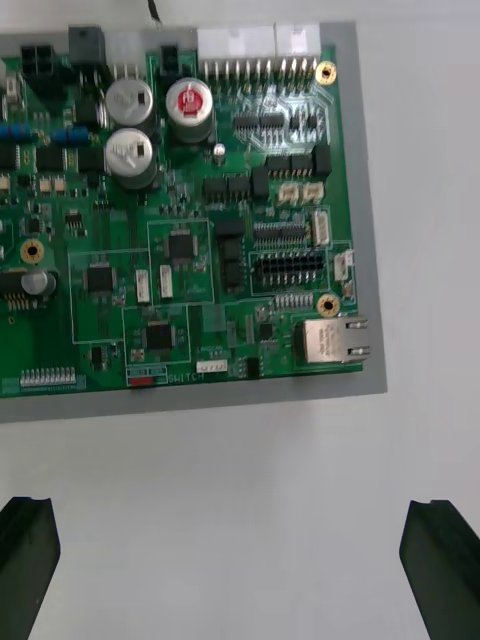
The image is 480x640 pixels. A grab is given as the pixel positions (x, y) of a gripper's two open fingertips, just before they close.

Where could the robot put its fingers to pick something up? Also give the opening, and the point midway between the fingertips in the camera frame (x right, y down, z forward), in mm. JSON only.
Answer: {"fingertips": [[326, 293], [330, 386]], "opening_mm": 38, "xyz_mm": [39, 8, 162]}

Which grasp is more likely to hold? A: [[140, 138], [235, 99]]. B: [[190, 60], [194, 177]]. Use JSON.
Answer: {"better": "B", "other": "blocked"}

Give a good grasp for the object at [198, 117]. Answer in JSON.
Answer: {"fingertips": [[175, 80], [207, 156]]}

